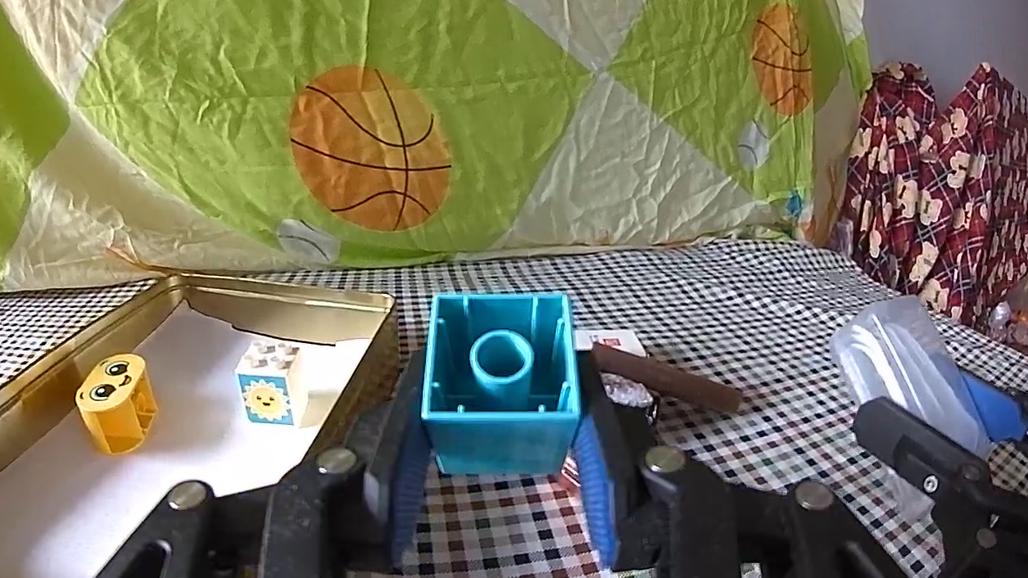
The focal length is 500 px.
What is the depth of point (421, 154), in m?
0.472
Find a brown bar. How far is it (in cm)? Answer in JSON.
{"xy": [667, 379], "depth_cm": 27.7}
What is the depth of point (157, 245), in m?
0.431
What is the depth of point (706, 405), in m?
0.275
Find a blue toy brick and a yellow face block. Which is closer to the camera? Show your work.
Blue toy brick: at (494, 390), depth: about 10.2 cm
Yellow face block: at (115, 401), depth: about 20.1 cm
Comparison: 10.2 < 20.1
Closer to the camera: blue toy brick
